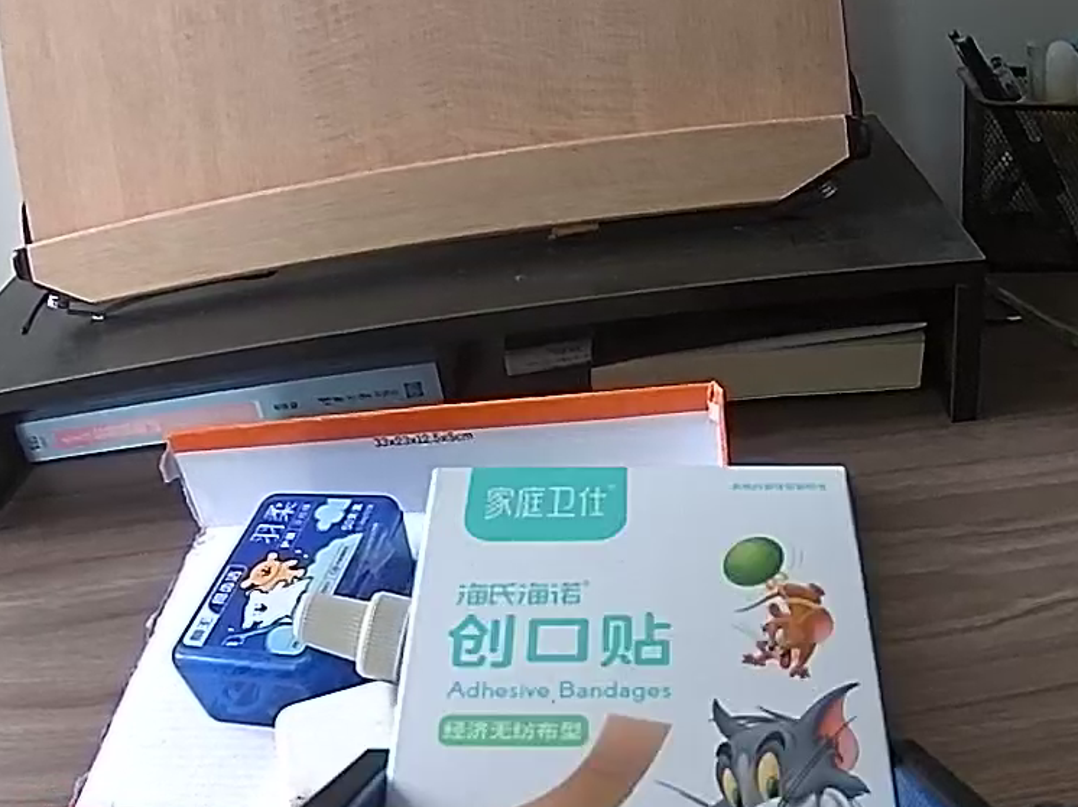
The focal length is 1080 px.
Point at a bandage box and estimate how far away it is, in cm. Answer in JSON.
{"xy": [642, 754], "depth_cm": 12.9}
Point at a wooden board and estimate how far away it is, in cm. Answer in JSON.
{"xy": [424, 3], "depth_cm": 41.6}
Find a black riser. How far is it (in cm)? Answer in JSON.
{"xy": [454, 321], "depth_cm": 41.0}
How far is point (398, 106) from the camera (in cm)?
43.3
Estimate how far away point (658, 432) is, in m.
0.402
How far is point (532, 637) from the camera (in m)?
0.140
